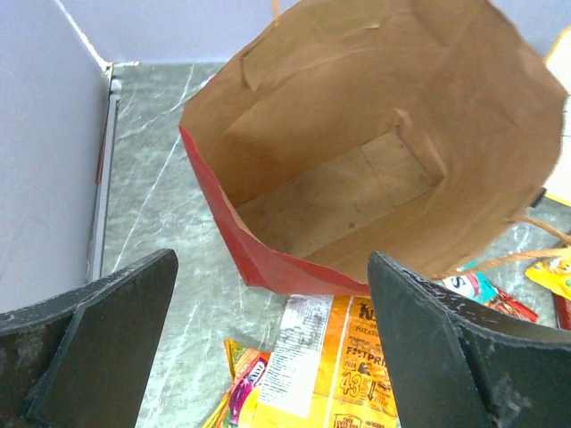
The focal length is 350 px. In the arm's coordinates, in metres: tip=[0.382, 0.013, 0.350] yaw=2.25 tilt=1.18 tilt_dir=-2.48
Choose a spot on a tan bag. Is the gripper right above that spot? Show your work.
Tan bag: pixel (391, 127)
Going straight down, the gripper lands at: (278, 307)
Gap right in the picture ≈ 0.169 m
Gap up in the picture ≈ 0.266 m
Picture right, in the arm's axes = (cos(yaw), sin(yaw)) = (cos(2.25), sin(2.25)) = (-0.628, 0.778)
Picture up, in the arm's axes = (-sin(yaw), cos(yaw)) = (-0.778, -0.628)
Move = gap right * picture right + gap up * picture up = 0.169 * (-0.628, 0.778) + 0.266 * (-0.778, -0.628) = (-0.313, -0.036) m
Goal = tip + move = (0.382, 0.013) + (-0.313, -0.036) = (0.069, -0.023) m
Length of the move = sqrt((-0.313)^2 + (-0.036)^2) = 0.315 m
Lined up (within 0.02 m)? 0.315 >= 0.02, so no
